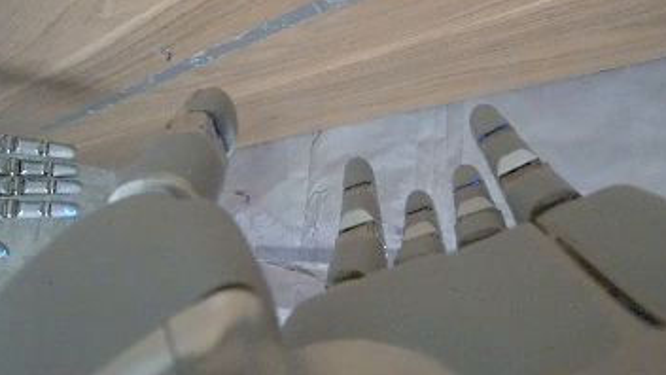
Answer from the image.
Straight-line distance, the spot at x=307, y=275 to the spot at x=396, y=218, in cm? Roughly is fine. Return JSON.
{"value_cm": 17}
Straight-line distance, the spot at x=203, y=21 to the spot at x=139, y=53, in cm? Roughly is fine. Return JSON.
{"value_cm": 11}
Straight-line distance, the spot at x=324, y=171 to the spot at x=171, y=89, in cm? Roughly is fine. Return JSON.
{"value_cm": 25}
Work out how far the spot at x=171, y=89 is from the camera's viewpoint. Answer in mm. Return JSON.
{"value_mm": 533}
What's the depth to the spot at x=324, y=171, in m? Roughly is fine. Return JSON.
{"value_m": 0.66}
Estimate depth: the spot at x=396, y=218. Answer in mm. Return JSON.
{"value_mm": 564}
